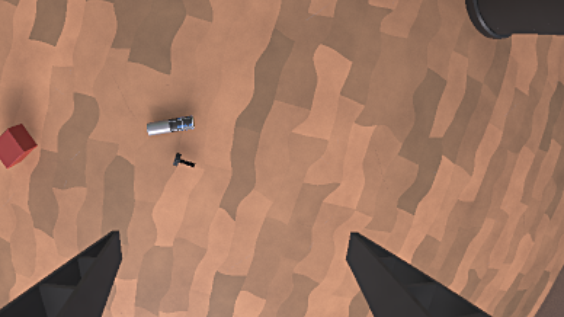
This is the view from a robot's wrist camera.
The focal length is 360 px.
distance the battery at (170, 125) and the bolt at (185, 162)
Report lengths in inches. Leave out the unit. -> 1.7
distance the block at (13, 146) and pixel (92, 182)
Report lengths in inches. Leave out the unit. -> 4.1
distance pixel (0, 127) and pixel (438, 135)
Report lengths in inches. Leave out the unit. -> 21.4
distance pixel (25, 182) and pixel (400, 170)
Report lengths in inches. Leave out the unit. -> 18.3
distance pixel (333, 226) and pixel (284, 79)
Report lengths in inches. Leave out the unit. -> 7.4
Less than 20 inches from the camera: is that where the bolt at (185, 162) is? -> Yes.
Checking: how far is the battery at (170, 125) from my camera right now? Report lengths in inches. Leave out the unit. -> 14.1
